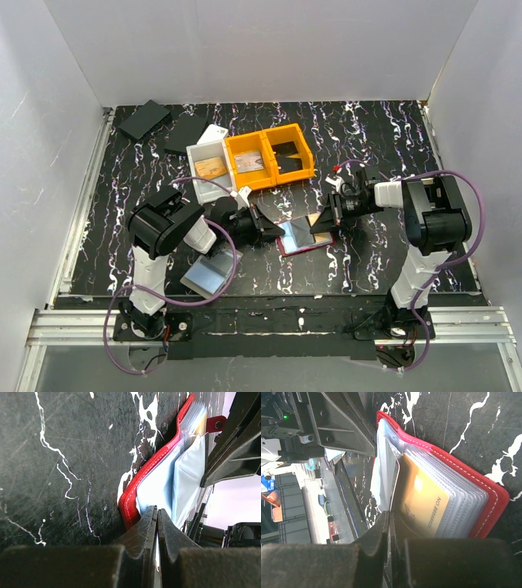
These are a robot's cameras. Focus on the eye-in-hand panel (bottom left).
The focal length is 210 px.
(1) how far is the hand from the red cover located at <137, 485> at the finger tips
[centimetres]
Solution: 3.5 cm.
